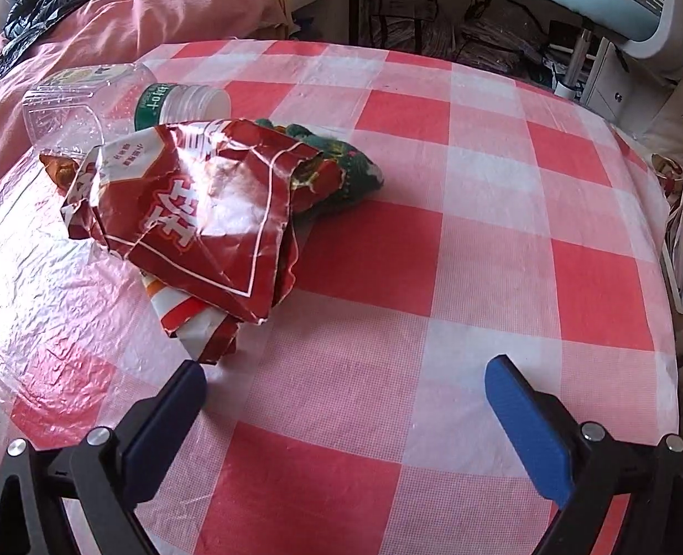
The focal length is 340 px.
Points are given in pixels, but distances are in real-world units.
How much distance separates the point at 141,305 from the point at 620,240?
0.240 meters

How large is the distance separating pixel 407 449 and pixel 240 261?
0.084 m

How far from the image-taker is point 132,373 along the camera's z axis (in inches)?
4.37

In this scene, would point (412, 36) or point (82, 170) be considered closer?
point (82, 170)

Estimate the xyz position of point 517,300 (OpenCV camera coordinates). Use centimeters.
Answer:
(7.1, 1.0, 12.5)

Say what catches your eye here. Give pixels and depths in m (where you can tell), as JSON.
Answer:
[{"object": "crumpled red foil snack bag", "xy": [202, 225], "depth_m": 0.120}, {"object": "dark green packet", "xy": [340, 164]}]

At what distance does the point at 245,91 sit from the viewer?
0.218 meters

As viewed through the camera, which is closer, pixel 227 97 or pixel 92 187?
pixel 92 187

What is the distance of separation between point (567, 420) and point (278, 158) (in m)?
0.123

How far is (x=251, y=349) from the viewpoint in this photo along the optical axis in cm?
11.8

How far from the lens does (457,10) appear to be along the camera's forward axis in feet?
3.345

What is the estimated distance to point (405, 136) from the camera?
0.599 ft

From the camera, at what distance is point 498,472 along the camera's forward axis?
0.091m

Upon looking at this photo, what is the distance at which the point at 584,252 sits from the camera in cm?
13.6

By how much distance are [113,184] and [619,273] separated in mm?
240

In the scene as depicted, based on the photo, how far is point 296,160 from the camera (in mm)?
116

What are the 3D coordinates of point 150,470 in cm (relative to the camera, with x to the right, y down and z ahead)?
(-4.8, 4.8, 6.5)

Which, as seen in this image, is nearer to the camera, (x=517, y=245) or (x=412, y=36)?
(x=517, y=245)
